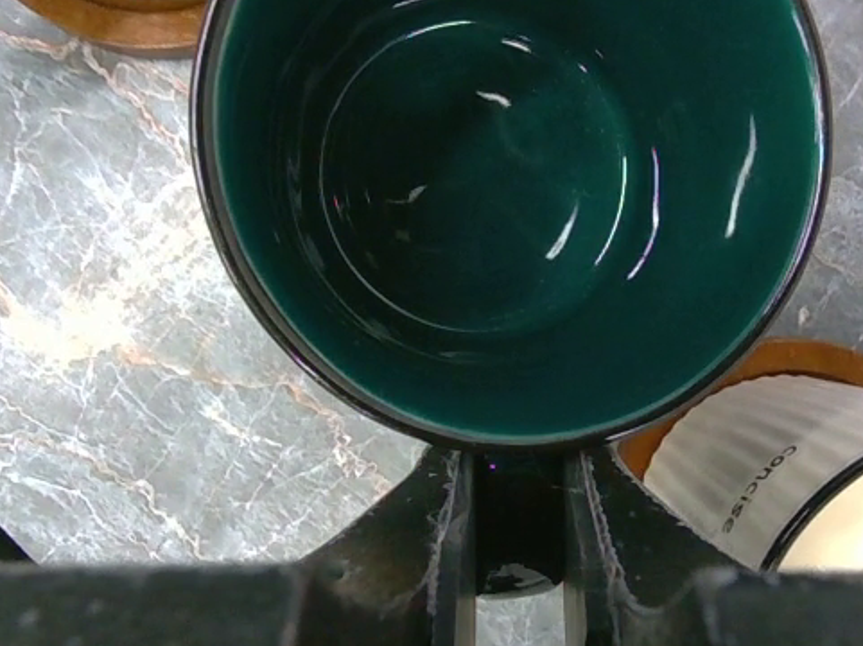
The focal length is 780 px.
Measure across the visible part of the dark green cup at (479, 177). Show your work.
Actual size ≈ 8.7 cm
Edges: (200, 177), (826, 177)
Size in pixels = 826 − 200 = 626 px
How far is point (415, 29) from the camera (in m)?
0.142
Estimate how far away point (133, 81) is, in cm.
22.1
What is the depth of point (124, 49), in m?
0.214
